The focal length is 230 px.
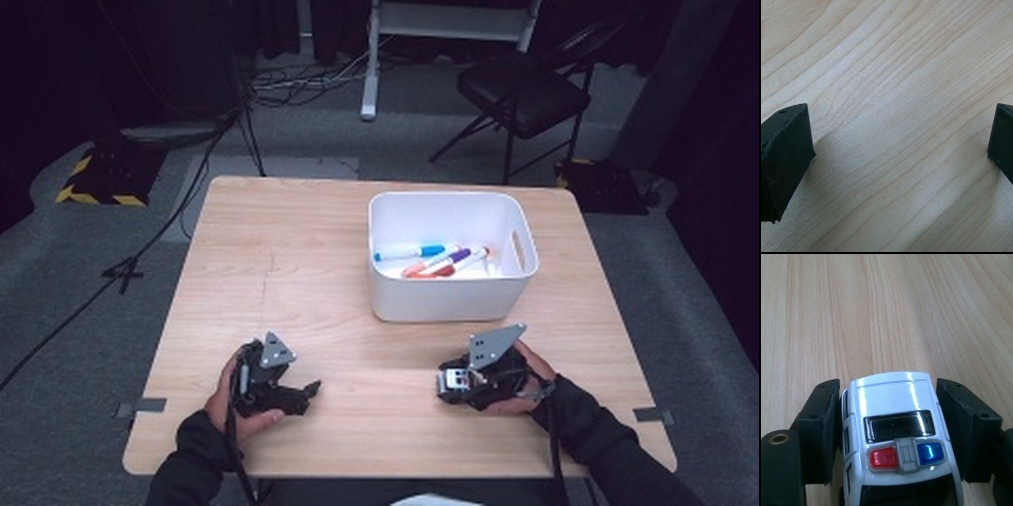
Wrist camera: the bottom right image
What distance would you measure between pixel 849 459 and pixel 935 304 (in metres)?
0.113

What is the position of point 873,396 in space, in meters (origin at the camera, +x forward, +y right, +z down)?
(0.078, -0.005, 0.006)

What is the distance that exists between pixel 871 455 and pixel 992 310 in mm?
124

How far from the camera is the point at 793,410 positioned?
0.108 metres

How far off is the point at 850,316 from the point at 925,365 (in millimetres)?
54

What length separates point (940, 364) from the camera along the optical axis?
126 millimetres

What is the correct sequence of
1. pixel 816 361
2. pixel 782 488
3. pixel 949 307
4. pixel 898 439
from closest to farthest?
1. pixel 782 488
2. pixel 898 439
3. pixel 816 361
4. pixel 949 307

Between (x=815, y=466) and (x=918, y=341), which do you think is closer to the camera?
(x=815, y=466)

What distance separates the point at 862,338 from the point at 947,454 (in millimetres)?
82

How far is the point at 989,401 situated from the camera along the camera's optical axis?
118 mm

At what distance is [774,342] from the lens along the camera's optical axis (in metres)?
0.125

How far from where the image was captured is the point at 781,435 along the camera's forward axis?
0.065 metres

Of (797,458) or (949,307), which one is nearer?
(797,458)

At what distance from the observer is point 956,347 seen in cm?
13.2

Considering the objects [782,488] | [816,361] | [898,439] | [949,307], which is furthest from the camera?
[949,307]

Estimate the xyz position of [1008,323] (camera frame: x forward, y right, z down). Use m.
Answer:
(0.142, 0.072, -0.034)

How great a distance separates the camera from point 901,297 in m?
0.147

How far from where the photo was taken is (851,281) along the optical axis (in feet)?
0.496

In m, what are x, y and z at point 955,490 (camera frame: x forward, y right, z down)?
(0.068, 0.020, 0.032)

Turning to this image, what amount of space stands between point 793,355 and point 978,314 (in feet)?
0.369

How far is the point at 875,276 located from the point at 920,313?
0.043m

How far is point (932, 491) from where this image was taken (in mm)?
69

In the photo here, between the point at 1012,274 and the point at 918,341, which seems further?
the point at 1012,274
